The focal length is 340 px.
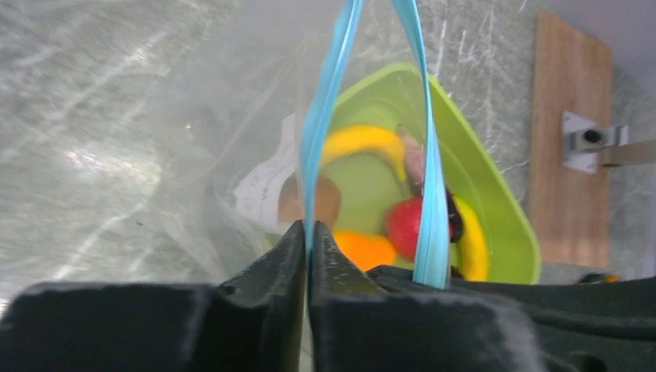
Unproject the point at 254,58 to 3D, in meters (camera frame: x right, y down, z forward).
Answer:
(-0.084, -0.144, 0.385)

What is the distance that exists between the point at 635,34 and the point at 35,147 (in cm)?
95.5

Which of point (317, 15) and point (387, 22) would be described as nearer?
point (317, 15)

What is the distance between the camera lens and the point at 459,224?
17.71 inches

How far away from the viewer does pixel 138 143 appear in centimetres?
33.0

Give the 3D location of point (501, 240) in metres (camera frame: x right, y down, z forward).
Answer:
(0.243, 0.076, 0.473)

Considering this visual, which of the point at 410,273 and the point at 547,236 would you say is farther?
the point at 547,236

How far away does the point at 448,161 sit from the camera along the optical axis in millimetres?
456

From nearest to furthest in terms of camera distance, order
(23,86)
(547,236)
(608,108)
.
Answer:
(23,86), (547,236), (608,108)

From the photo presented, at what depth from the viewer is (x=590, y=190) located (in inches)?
24.97

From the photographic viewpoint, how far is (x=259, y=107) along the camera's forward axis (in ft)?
1.258

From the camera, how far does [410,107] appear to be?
0.443 meters

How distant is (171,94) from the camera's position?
1.133 feet

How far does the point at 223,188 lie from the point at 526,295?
29.0 centimetres

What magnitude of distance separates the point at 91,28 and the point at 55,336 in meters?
0.387

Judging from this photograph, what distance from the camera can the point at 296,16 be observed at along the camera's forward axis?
41.1 cm

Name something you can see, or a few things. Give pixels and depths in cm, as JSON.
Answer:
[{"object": "red apple", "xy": [409, 225], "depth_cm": 38.3}, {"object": "banana", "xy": [363, 140], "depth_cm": 39.8}]

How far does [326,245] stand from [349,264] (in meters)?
0.016
